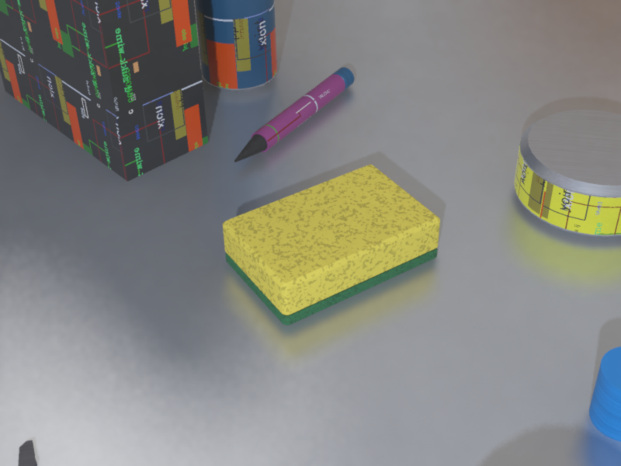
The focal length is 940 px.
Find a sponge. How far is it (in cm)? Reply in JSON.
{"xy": [330, 242], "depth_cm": 47.2}
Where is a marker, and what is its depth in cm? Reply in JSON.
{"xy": [297, 113], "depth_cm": 59.9}
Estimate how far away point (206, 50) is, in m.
0.630
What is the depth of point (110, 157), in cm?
56.5
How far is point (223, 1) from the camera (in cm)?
60.0
